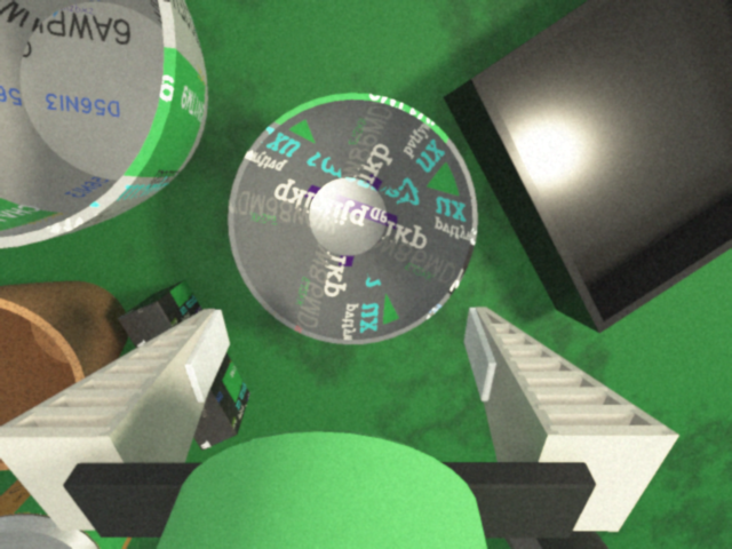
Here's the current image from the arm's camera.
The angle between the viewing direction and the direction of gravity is 15 degrees.
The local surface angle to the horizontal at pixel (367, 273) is 51 degrees.
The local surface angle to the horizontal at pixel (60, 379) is 78 degrees.
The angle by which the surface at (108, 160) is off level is 0 degrees.
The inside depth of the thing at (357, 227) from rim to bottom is 6.1 centimetres.
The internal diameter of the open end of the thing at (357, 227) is 12.9 centimetres.
